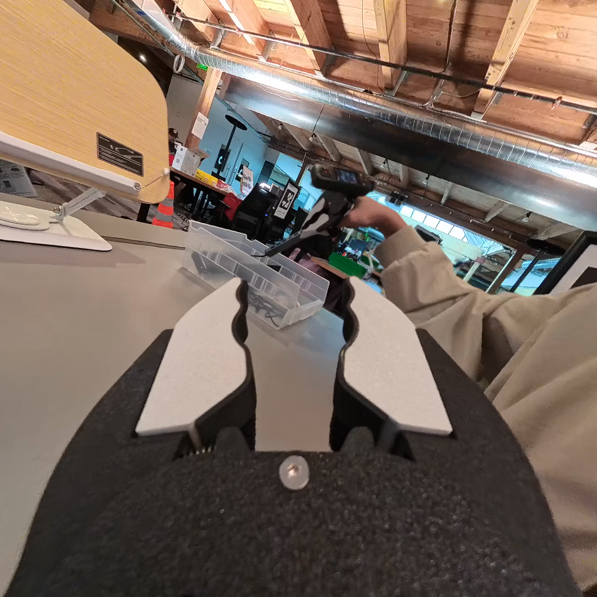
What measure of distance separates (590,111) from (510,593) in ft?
12.478

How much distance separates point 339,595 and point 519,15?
354.3 cm

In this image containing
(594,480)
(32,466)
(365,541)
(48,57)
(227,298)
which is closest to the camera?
(365,541)

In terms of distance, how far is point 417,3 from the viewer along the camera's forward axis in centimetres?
269.3

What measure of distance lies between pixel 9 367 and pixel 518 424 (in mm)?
495

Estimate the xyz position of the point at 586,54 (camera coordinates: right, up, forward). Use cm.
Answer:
(272.4, 230.9, 236.8)

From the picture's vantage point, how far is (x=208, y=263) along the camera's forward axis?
0.517 m

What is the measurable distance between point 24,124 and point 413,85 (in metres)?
4.746

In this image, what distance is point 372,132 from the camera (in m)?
3.994

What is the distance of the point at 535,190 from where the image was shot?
328.1 centimetres

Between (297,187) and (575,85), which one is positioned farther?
(575,85)

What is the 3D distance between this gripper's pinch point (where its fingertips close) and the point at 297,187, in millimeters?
2047

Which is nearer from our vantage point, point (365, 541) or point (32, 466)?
point (365, 541)

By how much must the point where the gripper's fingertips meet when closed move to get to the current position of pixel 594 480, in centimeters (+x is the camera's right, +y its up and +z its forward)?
(25.7, -16.7, 7.3)

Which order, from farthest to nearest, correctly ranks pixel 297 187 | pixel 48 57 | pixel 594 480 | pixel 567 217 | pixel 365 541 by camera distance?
pixel 567 217, pixel 297 187, pixel 48 57, pixel 594 480, pixel 365 541

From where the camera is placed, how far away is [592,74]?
2.500 meters

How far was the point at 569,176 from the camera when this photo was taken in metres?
2.795

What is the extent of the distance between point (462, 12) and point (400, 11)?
62.8 centimetres

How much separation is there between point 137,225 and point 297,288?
0.513 meters

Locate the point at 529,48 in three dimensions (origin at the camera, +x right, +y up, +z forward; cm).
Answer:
(235.9, 255.9, 256.2)

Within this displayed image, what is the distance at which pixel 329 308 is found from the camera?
2.512 meters

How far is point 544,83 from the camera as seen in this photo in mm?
2799

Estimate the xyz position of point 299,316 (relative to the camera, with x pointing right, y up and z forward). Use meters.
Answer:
(0.002, -0.036, 0.510)

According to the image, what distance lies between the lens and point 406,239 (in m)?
0.490

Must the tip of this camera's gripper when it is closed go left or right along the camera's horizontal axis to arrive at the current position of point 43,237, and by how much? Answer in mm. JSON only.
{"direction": "left", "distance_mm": 390}

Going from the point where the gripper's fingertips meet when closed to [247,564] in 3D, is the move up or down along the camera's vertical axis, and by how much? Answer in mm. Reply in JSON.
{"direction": "down", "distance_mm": 51}

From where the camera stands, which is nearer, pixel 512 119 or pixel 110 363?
pixel 110 363
